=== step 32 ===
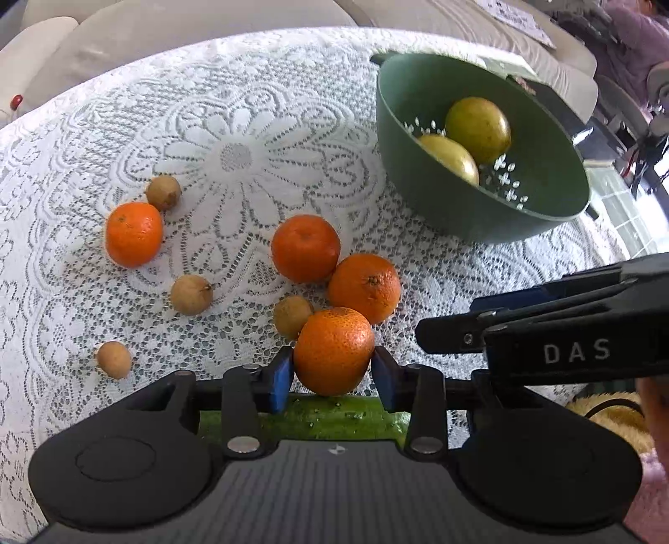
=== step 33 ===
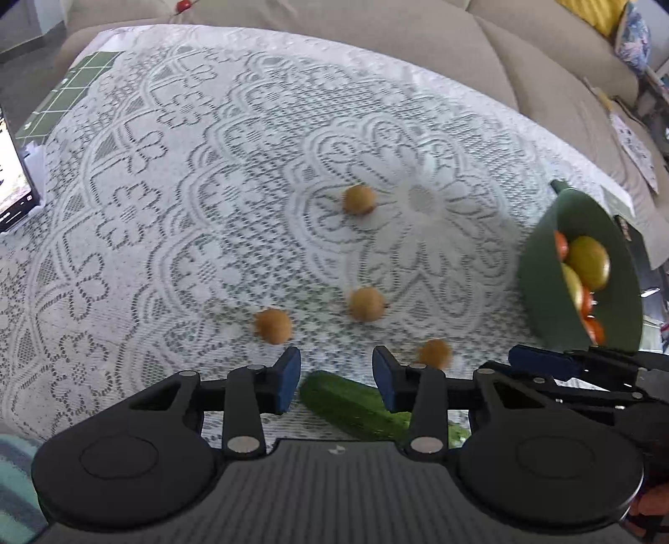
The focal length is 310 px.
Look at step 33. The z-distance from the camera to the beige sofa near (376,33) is 429 mm.
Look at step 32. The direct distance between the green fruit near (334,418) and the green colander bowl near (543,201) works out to 261 mm.
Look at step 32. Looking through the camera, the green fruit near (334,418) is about 145 mm away.
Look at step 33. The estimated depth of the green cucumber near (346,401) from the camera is 185 mm.
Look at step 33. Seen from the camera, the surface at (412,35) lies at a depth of 457 mm.
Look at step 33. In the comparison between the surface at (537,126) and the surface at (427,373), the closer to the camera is the surface at (427,373).
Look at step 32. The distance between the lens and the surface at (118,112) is 260 mm.
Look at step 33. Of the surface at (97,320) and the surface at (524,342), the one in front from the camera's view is the surface at (97,320).
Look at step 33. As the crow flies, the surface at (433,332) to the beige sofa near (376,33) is 519 mm.
